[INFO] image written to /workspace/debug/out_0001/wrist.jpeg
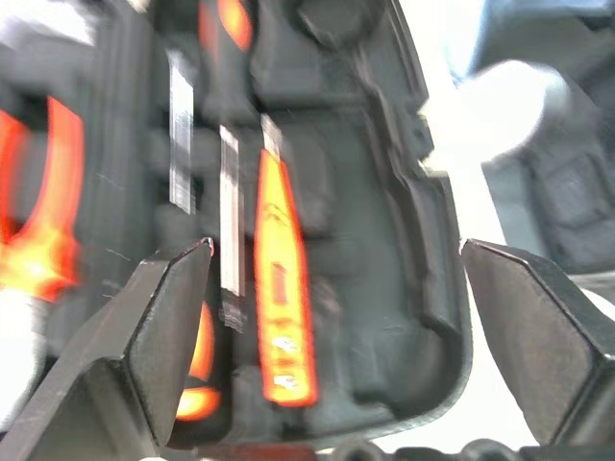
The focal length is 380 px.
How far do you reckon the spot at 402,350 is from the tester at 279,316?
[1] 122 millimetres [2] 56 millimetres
[2] 56 millimetres
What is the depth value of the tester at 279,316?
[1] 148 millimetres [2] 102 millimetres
[1] 148 millimetres
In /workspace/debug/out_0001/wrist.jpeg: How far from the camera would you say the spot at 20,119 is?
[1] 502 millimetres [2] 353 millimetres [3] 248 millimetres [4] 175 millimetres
[4] 175 millimetres
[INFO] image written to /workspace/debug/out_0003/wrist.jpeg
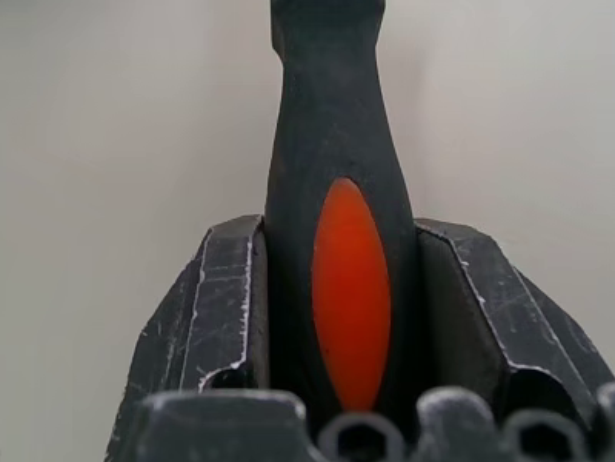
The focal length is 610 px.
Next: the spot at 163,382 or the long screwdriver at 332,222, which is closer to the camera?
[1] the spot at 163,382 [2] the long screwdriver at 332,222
[1] the spot at 163,382
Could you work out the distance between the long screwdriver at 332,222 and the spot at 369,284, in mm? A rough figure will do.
10 millimetres.
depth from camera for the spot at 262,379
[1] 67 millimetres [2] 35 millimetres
[1] 67 millimetres
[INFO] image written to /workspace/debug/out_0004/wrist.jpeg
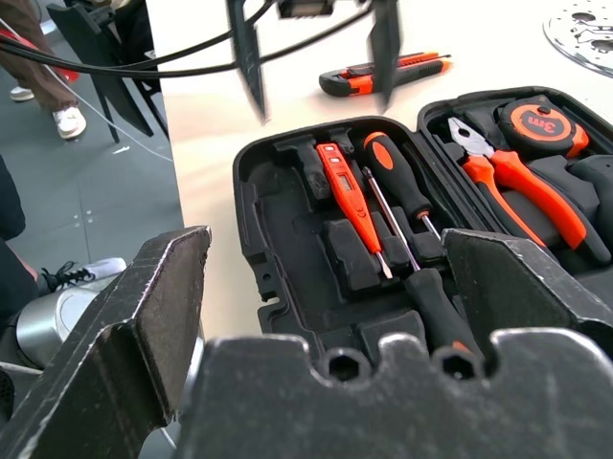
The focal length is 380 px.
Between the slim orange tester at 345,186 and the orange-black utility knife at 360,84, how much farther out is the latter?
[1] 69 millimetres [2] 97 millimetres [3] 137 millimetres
[2] 97 millimetres
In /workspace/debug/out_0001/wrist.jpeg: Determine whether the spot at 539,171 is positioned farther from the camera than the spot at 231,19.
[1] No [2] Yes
[2] Yes
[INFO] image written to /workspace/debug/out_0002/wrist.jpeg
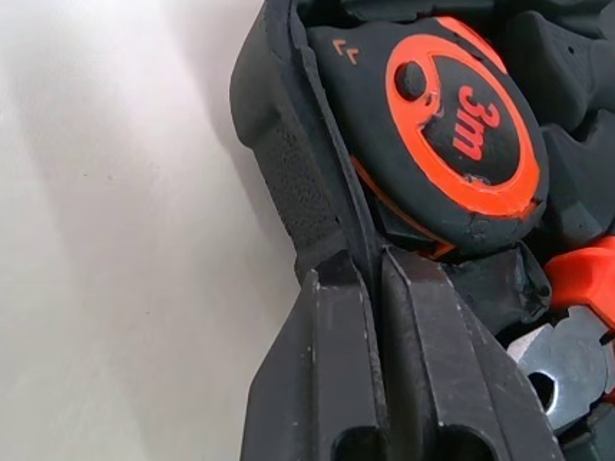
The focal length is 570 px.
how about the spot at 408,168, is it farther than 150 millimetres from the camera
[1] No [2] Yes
[1] No
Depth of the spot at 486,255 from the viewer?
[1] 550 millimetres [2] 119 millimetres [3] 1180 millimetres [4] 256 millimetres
[2] 119 millimetres
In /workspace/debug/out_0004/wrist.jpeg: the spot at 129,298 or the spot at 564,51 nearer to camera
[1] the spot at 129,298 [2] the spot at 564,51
[1] the spot at 129,298
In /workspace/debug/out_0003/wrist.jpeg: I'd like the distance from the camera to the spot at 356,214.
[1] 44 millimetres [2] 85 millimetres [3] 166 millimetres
[2] 85 millimetres
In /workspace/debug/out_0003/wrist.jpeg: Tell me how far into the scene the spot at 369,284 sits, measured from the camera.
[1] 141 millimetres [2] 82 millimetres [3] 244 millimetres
[2] 82 millimetres
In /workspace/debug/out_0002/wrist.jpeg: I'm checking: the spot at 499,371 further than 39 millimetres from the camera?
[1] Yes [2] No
[1] Yes
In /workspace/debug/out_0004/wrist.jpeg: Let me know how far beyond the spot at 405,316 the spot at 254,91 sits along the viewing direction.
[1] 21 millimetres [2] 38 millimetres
[2] 38 millimetres
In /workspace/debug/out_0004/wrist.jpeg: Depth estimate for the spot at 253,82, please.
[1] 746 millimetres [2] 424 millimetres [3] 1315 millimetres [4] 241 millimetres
[4] 241 millimetres
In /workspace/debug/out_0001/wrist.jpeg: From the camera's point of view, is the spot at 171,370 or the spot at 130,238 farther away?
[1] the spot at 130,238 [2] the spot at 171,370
[1] the spot at 130,238
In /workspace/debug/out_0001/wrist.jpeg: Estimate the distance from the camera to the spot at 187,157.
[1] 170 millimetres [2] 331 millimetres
[1] 170 millimetres
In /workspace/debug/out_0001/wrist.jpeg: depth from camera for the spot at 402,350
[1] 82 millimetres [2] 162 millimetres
[2] 162 millimetres
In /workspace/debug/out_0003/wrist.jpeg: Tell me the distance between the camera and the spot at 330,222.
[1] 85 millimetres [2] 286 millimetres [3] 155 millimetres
[1] 85 millimetres
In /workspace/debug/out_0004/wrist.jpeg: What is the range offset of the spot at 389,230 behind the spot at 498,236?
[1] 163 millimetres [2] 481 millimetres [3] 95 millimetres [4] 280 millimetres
[1] 163 millimetres
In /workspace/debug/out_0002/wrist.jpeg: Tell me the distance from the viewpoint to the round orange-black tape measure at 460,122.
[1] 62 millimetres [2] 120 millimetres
[2] 120 millimetres
